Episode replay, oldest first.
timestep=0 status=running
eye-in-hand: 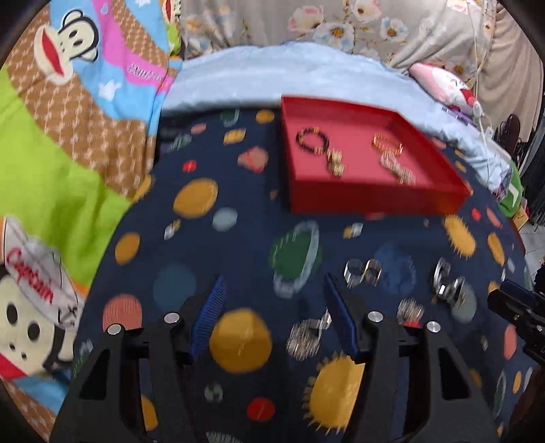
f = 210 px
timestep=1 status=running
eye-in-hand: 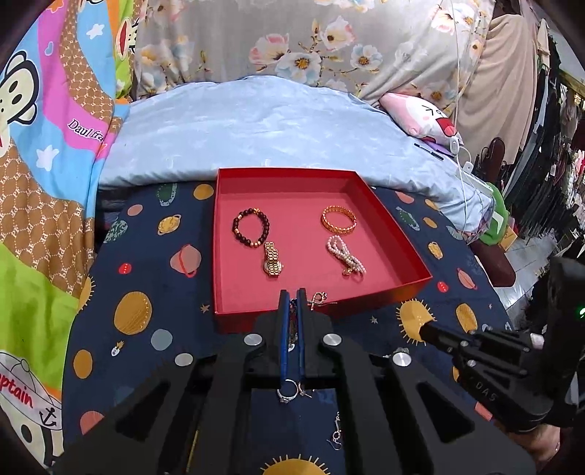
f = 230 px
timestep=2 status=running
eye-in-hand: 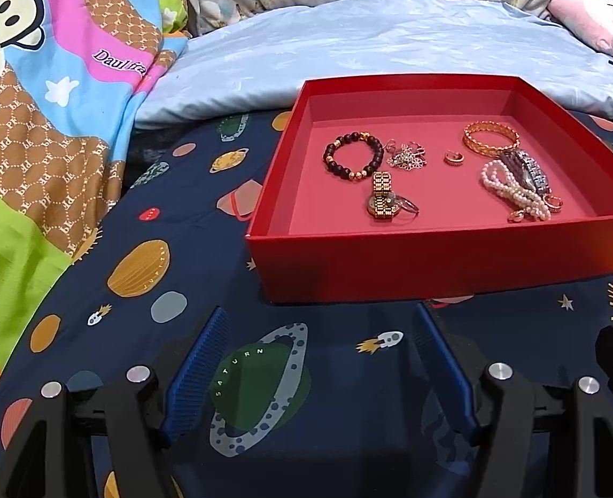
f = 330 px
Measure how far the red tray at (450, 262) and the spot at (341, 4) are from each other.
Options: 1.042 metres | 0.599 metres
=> 1.042 metres
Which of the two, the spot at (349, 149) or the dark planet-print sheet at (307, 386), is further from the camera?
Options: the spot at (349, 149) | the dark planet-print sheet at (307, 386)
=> the spot at (349, 149)
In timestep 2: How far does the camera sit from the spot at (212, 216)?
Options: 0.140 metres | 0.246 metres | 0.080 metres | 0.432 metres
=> 0.246 metres
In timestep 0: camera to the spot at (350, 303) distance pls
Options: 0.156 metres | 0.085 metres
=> 0.085 metres
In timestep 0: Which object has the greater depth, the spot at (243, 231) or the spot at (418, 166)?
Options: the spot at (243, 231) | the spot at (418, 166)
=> the spot at (418, 166)
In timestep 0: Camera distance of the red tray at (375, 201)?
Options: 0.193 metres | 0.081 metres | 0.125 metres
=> 0.193 metres
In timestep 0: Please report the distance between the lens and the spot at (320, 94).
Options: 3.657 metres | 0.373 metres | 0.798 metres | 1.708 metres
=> 0.373 metres
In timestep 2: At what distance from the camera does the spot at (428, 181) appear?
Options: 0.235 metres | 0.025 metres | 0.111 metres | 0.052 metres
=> 0.235 metres
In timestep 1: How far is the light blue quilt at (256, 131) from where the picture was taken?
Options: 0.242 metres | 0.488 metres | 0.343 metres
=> 0.488 metres
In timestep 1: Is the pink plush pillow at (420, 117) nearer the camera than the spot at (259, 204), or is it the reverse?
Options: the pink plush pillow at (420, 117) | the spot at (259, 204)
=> the spot at (259, 204)
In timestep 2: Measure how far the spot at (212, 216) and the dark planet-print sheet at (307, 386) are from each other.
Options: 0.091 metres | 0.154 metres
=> 0.154 metres
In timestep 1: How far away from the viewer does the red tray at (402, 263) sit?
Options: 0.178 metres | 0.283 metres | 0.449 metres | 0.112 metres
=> 0.283 metres
